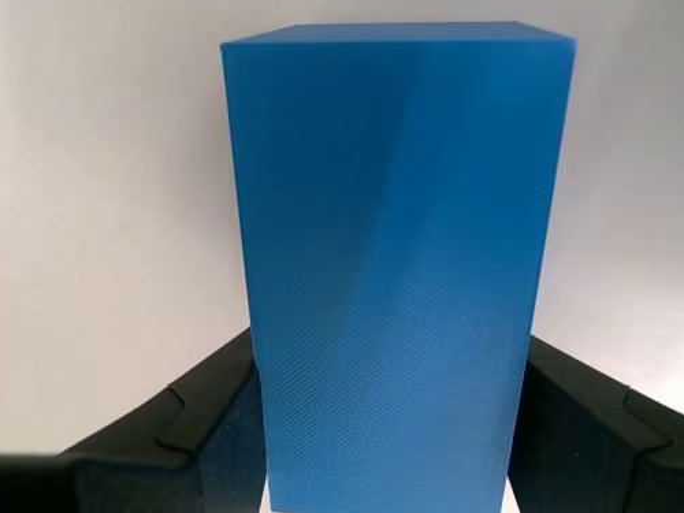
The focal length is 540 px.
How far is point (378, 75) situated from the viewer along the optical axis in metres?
0.063

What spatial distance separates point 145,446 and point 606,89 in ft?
0.334

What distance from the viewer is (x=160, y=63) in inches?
4.70

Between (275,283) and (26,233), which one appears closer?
(275,283)

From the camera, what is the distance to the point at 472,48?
61 millimetres

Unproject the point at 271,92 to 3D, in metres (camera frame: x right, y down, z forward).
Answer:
(-0.009, -0.020, 0.066)

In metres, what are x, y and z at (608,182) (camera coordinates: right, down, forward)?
(0.055, -0.015, 0.112)

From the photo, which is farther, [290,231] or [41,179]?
[41,179]

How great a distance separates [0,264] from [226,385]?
117 mm

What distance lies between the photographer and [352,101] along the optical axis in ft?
0.214

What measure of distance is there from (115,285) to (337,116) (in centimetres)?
10.6

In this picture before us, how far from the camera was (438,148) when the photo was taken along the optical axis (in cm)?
6.6

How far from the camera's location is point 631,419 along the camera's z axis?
65mm

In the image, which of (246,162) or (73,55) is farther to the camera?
(73,55)

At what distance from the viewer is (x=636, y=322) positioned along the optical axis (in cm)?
12.3

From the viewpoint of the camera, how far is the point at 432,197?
0.069 metres

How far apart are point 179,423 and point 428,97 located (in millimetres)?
49

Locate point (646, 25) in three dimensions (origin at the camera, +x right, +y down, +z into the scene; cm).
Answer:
(5.6, -4.3, 9.9)

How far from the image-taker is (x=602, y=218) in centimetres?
11.5

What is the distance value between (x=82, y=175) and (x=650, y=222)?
13.4cm

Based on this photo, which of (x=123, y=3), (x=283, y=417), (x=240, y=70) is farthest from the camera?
(x=123, y=3)

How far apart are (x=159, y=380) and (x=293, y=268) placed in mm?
103

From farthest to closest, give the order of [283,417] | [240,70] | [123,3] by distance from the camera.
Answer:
[123,3]
[283,417]
[240,70]
